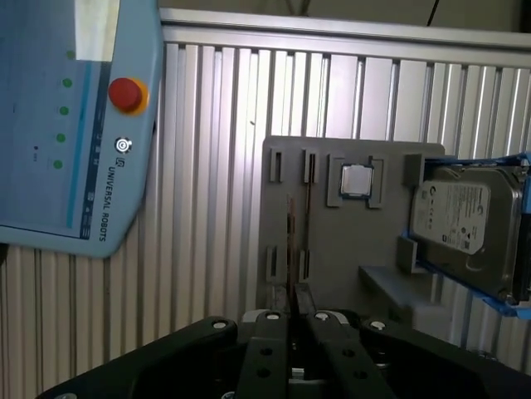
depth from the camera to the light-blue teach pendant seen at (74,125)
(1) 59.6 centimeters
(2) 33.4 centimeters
2
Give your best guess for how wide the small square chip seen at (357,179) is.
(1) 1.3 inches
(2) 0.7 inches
1
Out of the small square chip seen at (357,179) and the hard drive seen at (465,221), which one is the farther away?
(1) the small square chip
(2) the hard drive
1
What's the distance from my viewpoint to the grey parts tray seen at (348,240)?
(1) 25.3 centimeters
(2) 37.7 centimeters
2
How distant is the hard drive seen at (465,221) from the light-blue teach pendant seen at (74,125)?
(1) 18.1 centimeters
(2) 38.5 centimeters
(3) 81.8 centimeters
2
